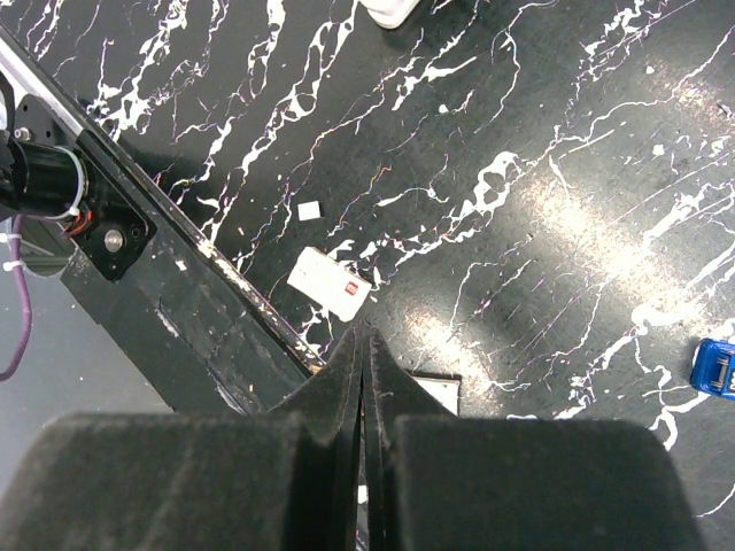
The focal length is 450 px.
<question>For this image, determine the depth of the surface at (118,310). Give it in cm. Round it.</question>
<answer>41</answer>
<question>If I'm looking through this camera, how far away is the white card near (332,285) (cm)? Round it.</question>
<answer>32</answer>
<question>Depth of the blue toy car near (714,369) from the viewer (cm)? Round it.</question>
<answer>25</answer>
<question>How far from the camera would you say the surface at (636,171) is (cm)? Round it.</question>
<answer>28</answer>
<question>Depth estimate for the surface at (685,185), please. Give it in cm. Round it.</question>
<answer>27</answer>
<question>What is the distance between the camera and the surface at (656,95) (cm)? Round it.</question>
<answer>27</answer>
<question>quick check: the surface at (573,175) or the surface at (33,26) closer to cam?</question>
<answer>surface at (573,175)</answer>
